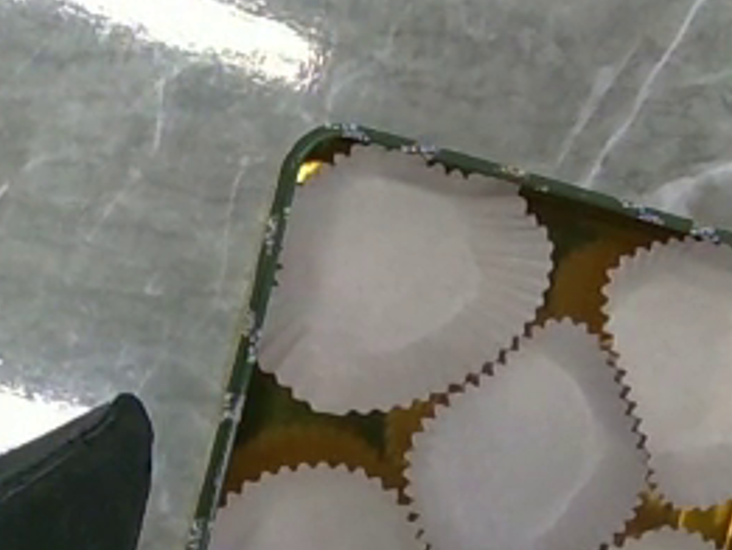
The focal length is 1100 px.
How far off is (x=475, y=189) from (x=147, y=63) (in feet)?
0.333

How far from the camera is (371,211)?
30.5cm

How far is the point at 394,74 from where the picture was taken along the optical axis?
1.088 ft

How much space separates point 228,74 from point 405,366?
99 millimetres

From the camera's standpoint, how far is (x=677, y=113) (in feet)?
1.123

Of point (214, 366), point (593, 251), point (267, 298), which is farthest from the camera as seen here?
point (214, 366)

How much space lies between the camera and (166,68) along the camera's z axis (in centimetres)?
32.4

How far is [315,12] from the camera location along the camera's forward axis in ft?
1.075

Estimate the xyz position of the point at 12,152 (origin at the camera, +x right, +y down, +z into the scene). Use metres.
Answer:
(-0.098, -0.034, 0.322)

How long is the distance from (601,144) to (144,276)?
14.4 centimetres

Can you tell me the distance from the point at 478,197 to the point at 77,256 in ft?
0.382

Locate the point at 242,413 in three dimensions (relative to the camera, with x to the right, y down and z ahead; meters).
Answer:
(-0.033, 0.038, 0.308)

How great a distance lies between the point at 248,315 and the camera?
0.942 feet

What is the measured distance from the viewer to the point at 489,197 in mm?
303

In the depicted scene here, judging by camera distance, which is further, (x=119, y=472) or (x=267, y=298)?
(x=267, y=298)

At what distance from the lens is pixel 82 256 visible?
0.326 m

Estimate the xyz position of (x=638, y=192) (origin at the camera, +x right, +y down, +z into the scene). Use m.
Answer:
(0.087, -0.026, 0.343)

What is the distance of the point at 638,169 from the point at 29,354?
191 millimetres

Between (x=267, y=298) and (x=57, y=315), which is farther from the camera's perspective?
(x=57, y=315)

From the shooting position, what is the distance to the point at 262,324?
28.5cm

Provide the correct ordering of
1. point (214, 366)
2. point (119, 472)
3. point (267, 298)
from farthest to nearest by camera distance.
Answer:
point (214, 366) → point (267, 298) → point (119, 472)

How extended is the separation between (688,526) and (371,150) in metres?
0.149
